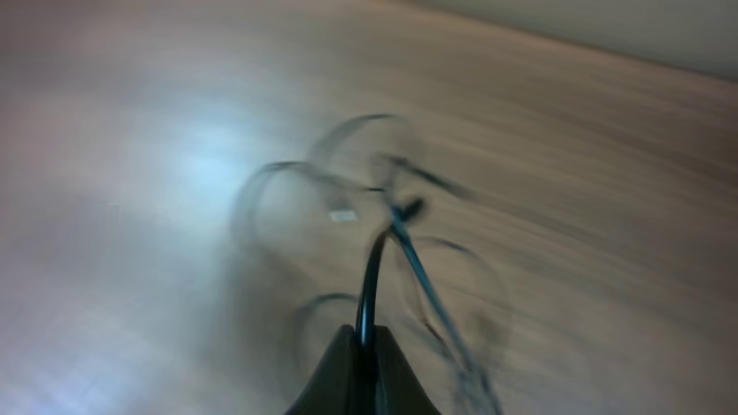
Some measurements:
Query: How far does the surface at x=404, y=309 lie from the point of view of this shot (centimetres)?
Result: 40.7
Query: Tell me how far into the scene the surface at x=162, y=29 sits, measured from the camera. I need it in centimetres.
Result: 53.4
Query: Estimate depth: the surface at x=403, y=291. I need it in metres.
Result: 0.412
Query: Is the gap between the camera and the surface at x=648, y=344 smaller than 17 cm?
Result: No
